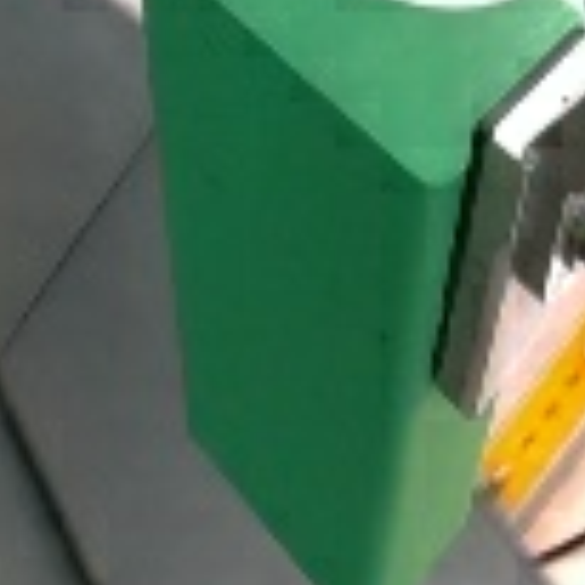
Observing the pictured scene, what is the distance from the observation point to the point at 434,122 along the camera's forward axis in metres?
0.112

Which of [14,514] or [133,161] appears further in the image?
[133,161]

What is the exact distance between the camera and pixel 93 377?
0.512 metres

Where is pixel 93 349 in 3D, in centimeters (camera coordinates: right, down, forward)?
(-11.7, 2.5, 52.1)

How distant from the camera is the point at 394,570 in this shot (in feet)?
0.543

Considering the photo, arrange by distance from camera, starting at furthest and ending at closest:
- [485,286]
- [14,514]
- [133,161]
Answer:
[133,161] > [14,514] > [485,286]

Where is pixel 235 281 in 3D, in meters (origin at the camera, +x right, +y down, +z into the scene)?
(-0.010, -0.001, 0.152)

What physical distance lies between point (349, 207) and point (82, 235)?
1.536 feet

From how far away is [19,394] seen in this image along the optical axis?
504 millimetres

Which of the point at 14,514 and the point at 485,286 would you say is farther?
the point at 14,514

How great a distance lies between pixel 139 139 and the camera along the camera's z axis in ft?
2.019

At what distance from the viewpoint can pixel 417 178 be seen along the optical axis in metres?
0.109

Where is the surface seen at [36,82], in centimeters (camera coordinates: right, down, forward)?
(-15.4, -9.4, 53.9)

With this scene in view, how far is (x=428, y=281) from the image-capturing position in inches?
4.66

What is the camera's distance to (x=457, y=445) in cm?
15.6

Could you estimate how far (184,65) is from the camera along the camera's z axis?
0.136 meters

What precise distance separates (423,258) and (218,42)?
38mm

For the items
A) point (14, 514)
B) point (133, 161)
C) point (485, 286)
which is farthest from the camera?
point (133, 161)

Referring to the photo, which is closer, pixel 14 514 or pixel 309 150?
pixel 309 150

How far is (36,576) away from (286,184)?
1.145 feet

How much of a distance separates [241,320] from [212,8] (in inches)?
1.83
